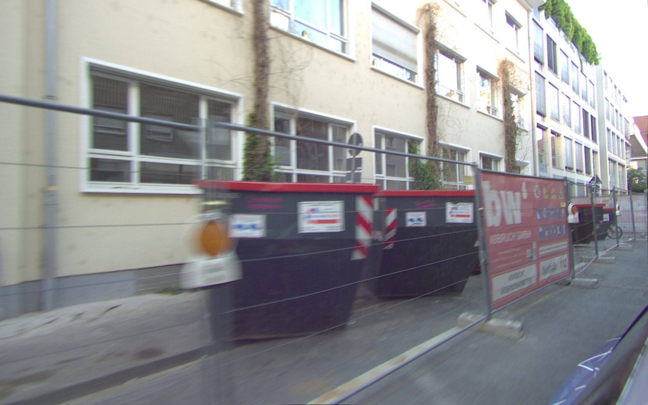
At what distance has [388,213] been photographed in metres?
5.05

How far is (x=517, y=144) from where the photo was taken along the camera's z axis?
707 inches

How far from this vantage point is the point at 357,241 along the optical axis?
7056mm

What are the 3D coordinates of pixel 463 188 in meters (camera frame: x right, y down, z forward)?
(2.23, -0.16, 5.19)

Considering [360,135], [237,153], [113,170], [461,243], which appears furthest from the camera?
[113,170]

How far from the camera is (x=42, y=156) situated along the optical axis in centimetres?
513

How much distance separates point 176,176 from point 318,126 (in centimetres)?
495

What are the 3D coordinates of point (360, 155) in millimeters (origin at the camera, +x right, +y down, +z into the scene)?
(1216, -1218, 9893)

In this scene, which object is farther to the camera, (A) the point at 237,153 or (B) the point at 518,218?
(A) the point at 237,153

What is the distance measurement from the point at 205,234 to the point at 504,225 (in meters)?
3.88

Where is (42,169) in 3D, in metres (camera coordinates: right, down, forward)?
(-4.26, -0.44, 5.14)

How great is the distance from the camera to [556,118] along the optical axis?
22.6 meters

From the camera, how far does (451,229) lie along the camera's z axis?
5.20 meters

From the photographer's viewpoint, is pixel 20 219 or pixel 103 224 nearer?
pixel 20 219

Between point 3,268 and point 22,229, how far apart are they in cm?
55

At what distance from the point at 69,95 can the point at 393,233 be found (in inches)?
220

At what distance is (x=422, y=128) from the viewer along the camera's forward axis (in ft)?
39.6

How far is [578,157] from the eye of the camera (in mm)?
25940

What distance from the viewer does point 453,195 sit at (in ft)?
17.0

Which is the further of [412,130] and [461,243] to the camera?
[412,130]

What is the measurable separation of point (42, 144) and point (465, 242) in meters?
6.77

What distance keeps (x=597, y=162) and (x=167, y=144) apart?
124 feet

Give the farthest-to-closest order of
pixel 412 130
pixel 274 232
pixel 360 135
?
pixel 412 130 > pixel 360 135 > pixel 274 232
